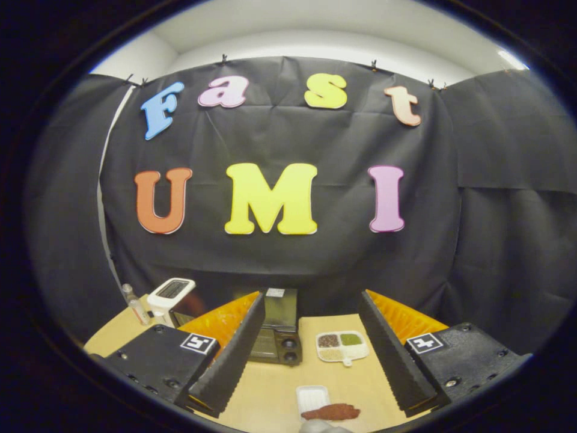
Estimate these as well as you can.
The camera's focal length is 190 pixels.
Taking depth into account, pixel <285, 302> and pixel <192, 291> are 30.9 cm apart.
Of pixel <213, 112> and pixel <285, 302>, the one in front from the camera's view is pixel <285, 302>.
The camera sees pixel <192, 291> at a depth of 53.0 cm.
